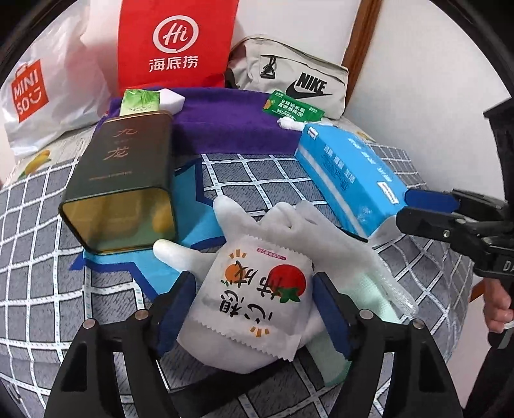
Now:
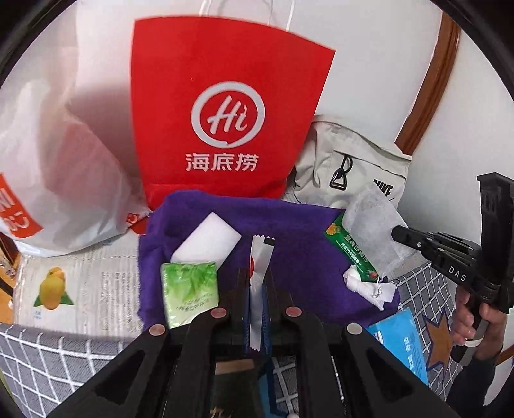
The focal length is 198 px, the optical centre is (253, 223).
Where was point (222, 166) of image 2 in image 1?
[173, 65]
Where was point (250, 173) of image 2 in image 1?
[193, 69]
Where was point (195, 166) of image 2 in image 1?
[155, 68]
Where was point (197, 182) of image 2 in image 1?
[157, 78]
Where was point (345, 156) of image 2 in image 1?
[271, 57]
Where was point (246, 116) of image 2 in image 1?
[186, 32]
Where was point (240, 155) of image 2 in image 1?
[185, 57]
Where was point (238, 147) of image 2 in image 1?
[183, 51]
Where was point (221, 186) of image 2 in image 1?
[174, 81]
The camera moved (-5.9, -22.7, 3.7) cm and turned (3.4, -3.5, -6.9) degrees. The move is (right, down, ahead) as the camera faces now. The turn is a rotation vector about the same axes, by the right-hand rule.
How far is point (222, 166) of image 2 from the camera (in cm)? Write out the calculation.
Match in image 1: (173, 65)
Lens distortion: too large to triangulate
Estimated depth ≈ 25.4 cm
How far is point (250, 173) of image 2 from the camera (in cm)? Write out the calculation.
Match in image 1: (193, 69)
Lens distortion: too large to triangulate
Estimated depth ≈ 27.7 cm
